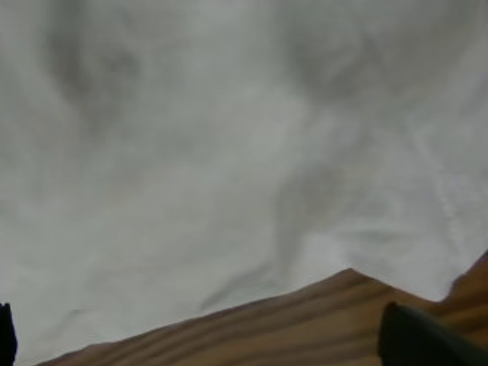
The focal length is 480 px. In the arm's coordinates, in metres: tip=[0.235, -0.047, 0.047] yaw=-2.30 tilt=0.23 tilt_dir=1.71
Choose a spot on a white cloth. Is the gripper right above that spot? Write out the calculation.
White cloth: pixel (122, 101)
Going straight down, the gripper lands at: (227, 150)
Offset right in the image ≈ -0.031 m
Offset up in the image ≈ 0.014 m
Image right, in the arm's axes = (cos(yaw), sin(yaw)) = (cos(-2.30), sin(-2.30)) = (-0.666, -0.746)
Image up, in the arm's axes = (-sin(yaw), cos(yaw)) = (0.746, -0.666)
Move = offset right × image right + offset up × image up = -0.031 × (-0.666, -0.746) + 0.014 × (0.746, -0.666) = (0.031, 0.014) m
New position = tip + move = (0.235, -0.047) + (0.031, 0.014) = (0.266, -0.033) m
Length of the move = √(0.031² + 0.014²) = 0.034 m
Lined up (within 0.02 m)? 0.034 ≥ 0.02, so no
